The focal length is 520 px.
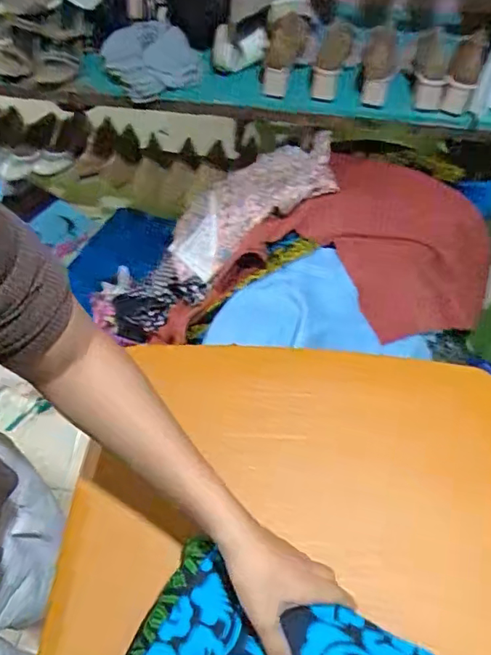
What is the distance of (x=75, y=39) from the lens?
107.7 cm

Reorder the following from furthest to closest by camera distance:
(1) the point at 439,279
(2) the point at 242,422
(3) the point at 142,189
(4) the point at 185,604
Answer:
(3) the point at 142,189 > (1) the point at 439,279 > (2) the point at 242,422 > (4) the point at 185,604

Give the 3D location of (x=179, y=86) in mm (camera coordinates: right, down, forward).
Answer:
(-140, -513, 1111)

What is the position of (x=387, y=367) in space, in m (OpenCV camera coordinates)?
(0.170, 0.047, 0.623)

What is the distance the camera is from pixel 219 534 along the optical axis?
40.5 centimetres

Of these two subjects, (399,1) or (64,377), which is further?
(399,1)

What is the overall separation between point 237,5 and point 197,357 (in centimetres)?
89.6

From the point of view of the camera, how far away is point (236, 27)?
1.055m

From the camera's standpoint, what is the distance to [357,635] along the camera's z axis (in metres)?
0.435

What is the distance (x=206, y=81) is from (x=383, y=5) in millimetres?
443

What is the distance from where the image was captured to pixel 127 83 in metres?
1.056

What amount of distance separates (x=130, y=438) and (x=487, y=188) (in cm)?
104.9

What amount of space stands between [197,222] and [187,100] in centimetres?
26.0

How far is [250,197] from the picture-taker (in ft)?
3.656

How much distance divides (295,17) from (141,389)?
1.006 metres

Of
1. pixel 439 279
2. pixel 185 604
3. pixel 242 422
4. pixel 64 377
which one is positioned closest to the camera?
pixel 64 377

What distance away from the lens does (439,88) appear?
1013mm

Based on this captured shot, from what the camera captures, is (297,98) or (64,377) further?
(297,98)

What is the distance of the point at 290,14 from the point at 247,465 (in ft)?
3.189

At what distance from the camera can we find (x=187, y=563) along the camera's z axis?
1.486 ft

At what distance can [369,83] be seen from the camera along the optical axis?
3.420ft

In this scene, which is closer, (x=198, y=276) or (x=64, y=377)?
(x=64, y=377)

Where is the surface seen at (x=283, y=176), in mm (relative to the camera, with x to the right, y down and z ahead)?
(82, -323, 1120)
